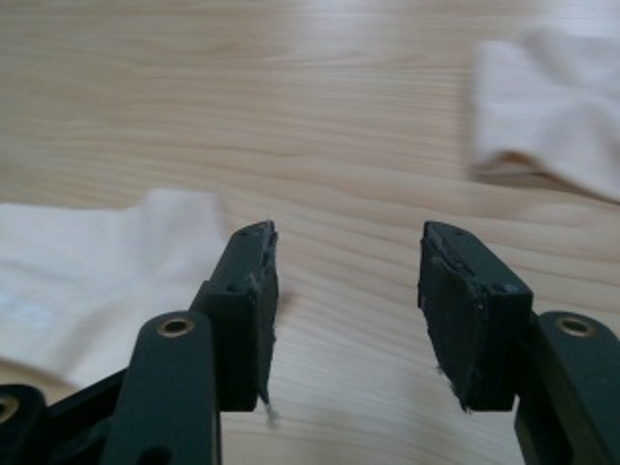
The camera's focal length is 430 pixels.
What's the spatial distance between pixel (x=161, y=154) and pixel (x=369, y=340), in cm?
14.6 cm
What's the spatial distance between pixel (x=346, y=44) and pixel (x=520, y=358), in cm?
23.4 cm
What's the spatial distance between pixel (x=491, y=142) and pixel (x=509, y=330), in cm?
14.1 cm
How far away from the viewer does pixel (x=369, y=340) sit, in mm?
142 mm
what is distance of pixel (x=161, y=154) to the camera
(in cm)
22.0 cm
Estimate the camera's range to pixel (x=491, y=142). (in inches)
7.4 in
